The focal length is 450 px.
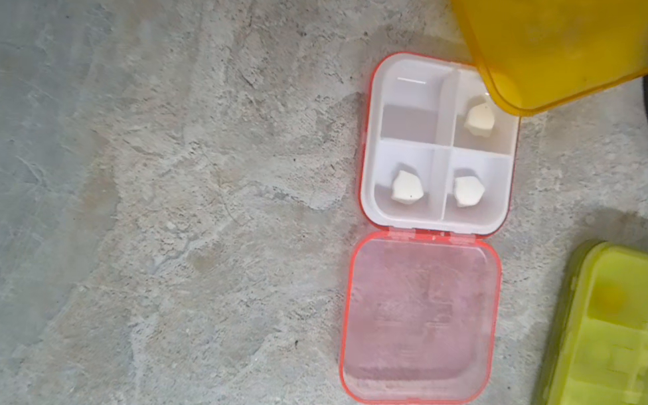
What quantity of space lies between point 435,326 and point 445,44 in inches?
4.71

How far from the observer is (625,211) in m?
0.21

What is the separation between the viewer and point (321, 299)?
0.637 feet

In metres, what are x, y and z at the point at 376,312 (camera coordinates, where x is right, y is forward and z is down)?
(0.024, 0.198, 0.046)

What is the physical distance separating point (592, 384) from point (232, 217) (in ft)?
0.58

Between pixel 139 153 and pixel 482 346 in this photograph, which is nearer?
pixel 139 153

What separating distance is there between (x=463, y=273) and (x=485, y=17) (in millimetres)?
106

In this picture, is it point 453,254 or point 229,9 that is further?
point 453,254

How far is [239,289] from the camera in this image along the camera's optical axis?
0.620ft

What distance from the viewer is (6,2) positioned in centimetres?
16.8

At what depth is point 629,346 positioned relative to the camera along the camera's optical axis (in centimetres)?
19.4

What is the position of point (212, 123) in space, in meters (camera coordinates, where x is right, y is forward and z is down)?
(-0.044, 0.181, -0.029)

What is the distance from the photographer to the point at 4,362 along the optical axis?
180 millimetres

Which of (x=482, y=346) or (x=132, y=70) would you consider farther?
(x=482, y=346)

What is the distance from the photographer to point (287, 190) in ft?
0.62

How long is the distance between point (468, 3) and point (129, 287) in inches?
6.85

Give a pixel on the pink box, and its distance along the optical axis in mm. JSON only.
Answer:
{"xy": [440, 141], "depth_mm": 186}

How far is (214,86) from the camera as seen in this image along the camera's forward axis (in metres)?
0.18
